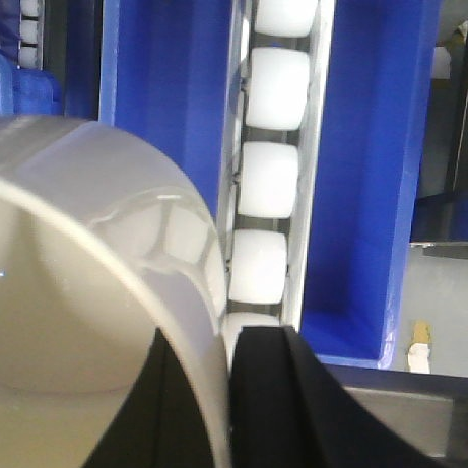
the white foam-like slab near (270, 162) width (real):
2.3 cm.
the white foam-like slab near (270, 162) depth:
20.7 cm.
